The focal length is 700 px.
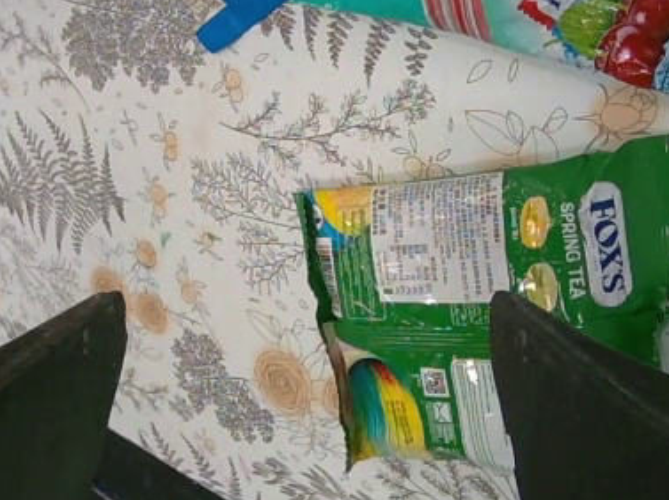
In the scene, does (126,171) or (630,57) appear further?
(126,171)

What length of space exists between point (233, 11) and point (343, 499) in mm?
260

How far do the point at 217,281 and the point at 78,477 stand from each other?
0.895ft

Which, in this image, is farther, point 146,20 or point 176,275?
point 176,275

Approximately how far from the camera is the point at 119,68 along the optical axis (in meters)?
0.384

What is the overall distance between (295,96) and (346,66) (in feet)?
0.107

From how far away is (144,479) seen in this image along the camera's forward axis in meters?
0.505

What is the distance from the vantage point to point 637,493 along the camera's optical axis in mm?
83

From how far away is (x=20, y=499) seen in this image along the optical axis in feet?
0.315

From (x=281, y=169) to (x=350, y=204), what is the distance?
52mm

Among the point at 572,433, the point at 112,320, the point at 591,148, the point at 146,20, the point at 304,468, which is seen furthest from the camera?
the point at 304,468

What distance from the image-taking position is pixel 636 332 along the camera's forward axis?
24.9 cm

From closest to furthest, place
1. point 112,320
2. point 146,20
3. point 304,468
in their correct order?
point 112,320, point 146,20, point 304,468

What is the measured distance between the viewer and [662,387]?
0.094 meters

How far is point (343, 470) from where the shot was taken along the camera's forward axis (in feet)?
1.241

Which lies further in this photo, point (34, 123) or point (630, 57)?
point (34, 123)

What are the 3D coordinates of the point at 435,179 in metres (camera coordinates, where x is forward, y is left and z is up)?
(0.280, -0.040, 0.028)

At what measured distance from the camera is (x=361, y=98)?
11.77 inches

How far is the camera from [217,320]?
1.316ft

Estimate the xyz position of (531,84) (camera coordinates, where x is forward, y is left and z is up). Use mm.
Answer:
(255, -72, 61)

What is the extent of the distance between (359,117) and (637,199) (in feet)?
0.391

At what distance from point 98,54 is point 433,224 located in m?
0.233

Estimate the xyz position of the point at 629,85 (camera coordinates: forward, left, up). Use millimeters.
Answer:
(236, -100, 56)
